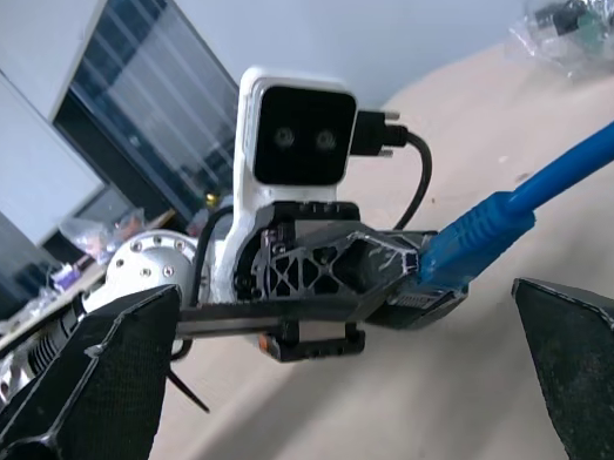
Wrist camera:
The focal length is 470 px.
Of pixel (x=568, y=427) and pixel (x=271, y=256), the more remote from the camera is pixel (x=271, y=256).
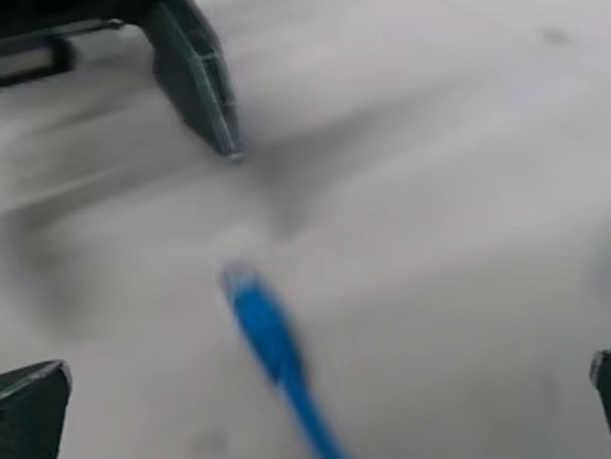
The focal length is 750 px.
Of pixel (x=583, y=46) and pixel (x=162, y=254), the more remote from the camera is pixel (x=583, y=46).
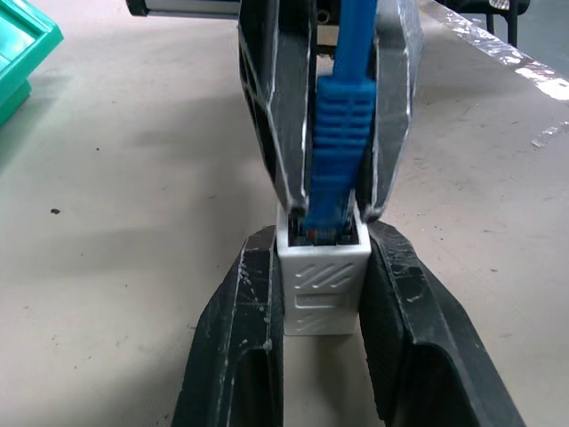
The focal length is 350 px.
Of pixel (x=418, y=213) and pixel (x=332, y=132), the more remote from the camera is pixel (x=418, y=213).
